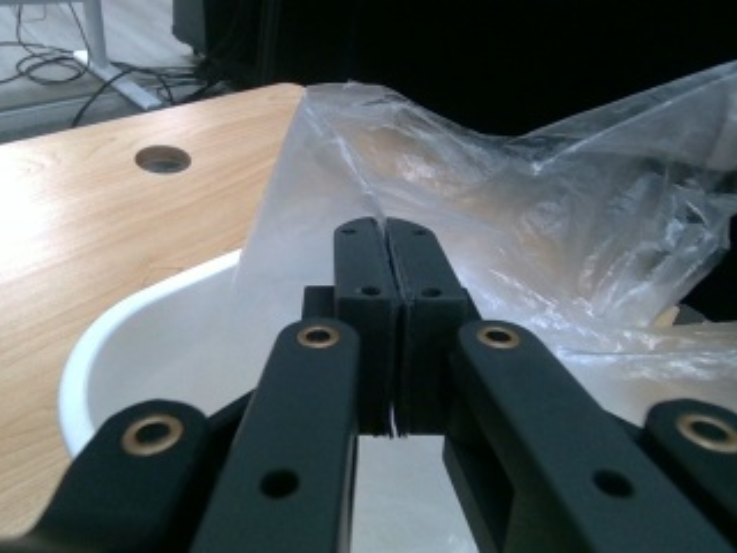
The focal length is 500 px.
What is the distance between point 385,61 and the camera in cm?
129.7

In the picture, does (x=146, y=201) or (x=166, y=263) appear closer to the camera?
(x=166, y=263)

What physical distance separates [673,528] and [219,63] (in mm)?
1960

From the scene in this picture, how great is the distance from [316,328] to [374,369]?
0.01 metres

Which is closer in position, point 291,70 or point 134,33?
point 291,70

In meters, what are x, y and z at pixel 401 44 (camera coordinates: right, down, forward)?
(0.081, -0.571, 1.232)

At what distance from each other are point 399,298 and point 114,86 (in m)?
1.95

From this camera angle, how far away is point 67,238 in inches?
13.89

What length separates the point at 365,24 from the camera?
52.19 inches

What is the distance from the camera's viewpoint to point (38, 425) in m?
0.25

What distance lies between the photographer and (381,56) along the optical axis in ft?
4.29

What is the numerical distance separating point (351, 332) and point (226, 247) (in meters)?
0.33

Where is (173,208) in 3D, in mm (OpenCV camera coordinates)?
(-161, -56, 405)

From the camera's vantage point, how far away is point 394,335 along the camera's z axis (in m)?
0.09

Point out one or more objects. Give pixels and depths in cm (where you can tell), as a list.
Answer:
- clear plastic bag [556,231]
- white bucket [148,335]: 13.3 cm

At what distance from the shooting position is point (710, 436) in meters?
0.06

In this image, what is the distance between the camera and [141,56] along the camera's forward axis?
1924mm
